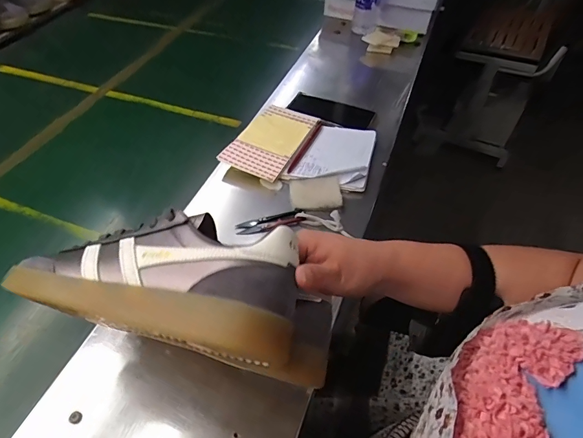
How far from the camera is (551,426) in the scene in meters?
0.18

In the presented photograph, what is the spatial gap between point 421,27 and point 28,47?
3.482 ft

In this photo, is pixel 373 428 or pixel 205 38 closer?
pixel 373 428

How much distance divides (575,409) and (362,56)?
0.90 m

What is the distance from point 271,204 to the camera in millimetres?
599

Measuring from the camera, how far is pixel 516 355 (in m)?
0.21

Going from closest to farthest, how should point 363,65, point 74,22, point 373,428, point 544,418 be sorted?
point 544,418
point 373,428
point 363,65
point 74,22

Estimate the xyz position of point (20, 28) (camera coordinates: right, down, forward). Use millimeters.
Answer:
(-729, -512, 997)

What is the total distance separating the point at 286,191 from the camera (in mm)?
609

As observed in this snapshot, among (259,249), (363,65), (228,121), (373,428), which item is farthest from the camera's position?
(363,65)

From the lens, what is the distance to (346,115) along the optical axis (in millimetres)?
780

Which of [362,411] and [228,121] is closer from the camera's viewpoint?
[362,411]

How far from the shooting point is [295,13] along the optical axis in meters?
1.41

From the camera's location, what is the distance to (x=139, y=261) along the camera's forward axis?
0.902ft

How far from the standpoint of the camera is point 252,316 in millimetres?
246

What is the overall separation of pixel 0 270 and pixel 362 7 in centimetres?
95.3

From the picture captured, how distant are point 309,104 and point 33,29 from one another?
2.739 feet

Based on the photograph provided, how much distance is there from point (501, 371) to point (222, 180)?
0.52 metres

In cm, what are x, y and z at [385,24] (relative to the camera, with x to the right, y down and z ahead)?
(24.3, -51.1, 103.0)

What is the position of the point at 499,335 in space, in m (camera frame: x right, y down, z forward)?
(0.121, 0.068, 0.232)

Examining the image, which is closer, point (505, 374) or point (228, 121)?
point (505, 374)

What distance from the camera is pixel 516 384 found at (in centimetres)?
20.3

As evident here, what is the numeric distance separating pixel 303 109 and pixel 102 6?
1.16 metres
